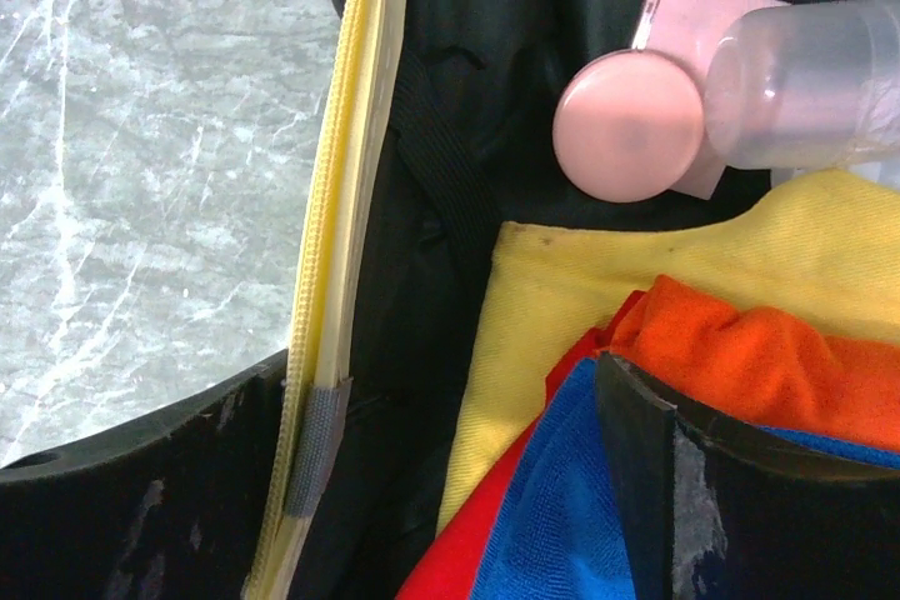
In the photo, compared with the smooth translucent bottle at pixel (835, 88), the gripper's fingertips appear lower.
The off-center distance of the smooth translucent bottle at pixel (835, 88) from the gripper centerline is 11 cm to the right.
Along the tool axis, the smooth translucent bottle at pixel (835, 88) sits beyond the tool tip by 7 cm.
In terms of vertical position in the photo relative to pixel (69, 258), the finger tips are further down.
